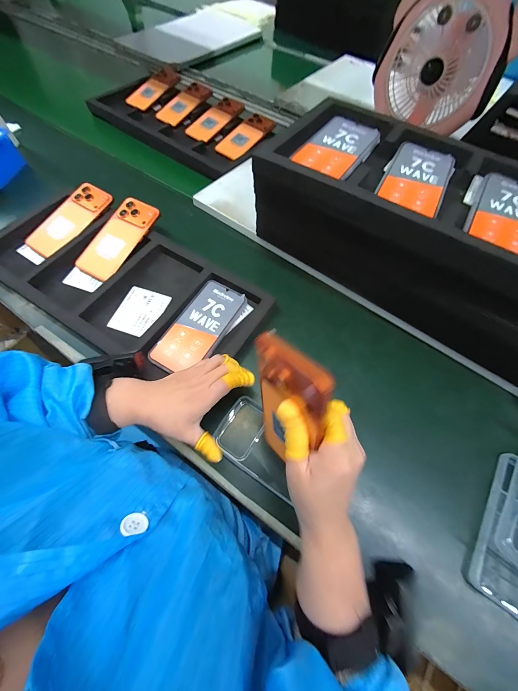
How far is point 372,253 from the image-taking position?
1.163 feet

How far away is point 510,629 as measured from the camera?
0.274 metres

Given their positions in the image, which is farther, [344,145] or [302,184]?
[344,145]

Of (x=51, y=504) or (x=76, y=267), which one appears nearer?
(x=51, y=504)

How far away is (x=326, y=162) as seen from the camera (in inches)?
13.61

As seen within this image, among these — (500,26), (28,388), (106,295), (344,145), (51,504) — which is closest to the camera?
(51,504)

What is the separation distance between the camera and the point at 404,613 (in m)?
0.212

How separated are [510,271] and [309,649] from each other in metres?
0.377

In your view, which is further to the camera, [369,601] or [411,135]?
[411,135]

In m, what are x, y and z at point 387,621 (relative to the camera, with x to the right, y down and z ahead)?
(0.104, 0.222, 0.207)

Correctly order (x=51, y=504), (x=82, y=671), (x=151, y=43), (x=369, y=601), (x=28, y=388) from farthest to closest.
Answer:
(x=151, y=43), (x=28, y=388), (x=369, y=601), (x=51, y=504), (x=82, y=671)

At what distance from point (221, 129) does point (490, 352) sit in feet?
2.499

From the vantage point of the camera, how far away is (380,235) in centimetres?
32.3

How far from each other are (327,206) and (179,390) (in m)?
0.293

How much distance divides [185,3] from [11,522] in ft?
7.487

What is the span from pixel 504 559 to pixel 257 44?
162.1 centimetres

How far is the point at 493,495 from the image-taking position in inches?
12.77

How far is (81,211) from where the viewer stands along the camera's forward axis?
0.482 meters

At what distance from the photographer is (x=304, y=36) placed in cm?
113.2

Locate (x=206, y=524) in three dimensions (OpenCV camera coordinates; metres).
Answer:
(-0.048, 0.161, 0.232)

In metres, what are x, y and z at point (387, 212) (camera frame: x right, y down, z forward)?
(0.145, -0.151, 0.291)

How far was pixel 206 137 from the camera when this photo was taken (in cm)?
65.7

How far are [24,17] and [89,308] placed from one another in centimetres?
151.6
